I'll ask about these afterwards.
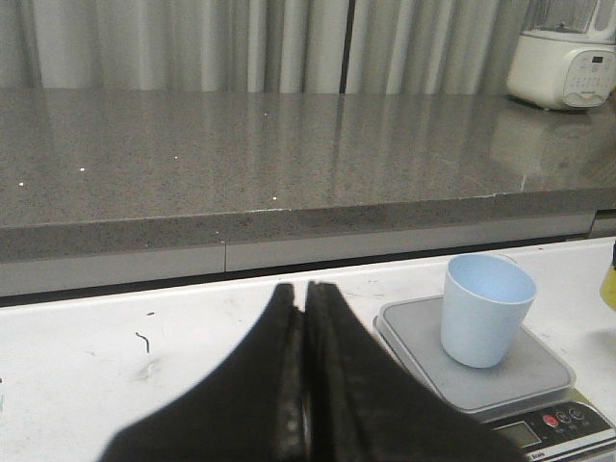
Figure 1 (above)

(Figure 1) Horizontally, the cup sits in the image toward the right.
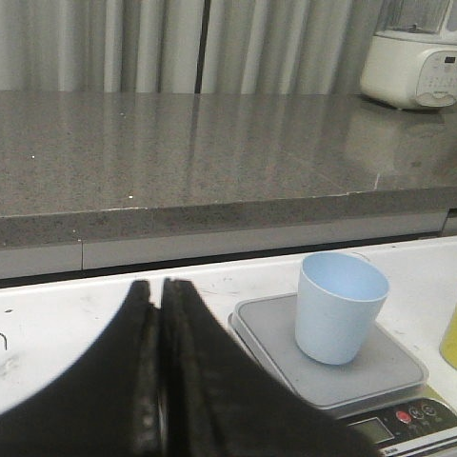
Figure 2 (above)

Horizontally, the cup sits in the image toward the right.
